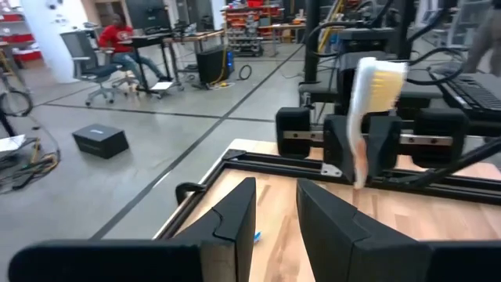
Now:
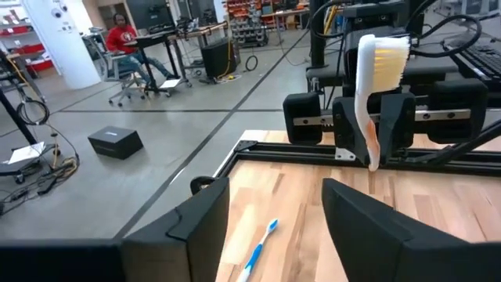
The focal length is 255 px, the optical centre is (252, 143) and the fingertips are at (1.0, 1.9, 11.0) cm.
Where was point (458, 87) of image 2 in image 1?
[442, 115]
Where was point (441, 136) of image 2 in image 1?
[423, 160]
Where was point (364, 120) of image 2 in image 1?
[356, 138]
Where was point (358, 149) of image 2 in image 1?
[345, 166]
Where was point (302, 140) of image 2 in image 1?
[291, 153]
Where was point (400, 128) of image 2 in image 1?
[387, 149]
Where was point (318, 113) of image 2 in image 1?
[308, 128]
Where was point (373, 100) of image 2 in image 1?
[364, 120]
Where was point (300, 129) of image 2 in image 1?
[289, 142]
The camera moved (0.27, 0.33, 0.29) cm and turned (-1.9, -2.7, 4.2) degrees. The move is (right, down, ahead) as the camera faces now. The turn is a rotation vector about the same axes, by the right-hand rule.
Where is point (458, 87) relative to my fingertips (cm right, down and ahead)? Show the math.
Match in image 1: (442, 115)
Lens distortion: small
Without the rotation = (442, 115) rotated by (1.9, 2.7, -4.2) degrees = (459, 90)
Disparity in y = 90 - 87 = 3 px, too small to triangulate
Depth ≈ 22.5 cm
Right of the camera ≈ 18.5 cm
Down from the camera ≈ -5.0 cm
Offset = (right, down, depth) - fingertips = (18.5, -5.0, 22.5) - (1.0, 1.9, 11.0) = (17.5, -6.9, 11.5) cm
Between the fingers? no
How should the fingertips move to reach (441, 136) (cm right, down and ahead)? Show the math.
Match in image 1: (423, 160)
Lens distortion: small
Without the rotation = (423, 160) rotated by (1.9, 2.7, -4.2) degrees = (441, 139)
Disparity in y = 139 - 136 = 3 px, too small to triangulate
Depth ≈ 25.4 cm
Right of the camera ≈ 19.1 cm
Down from the camera ≈ -0.7 cm
Offset = (right, down, depth) - fingertips = (19.1, -0.7, 25.4) - (1.0, 1.9, 11.0) = (18.1, -2.6, 14.4) cm
Between the fingers? no
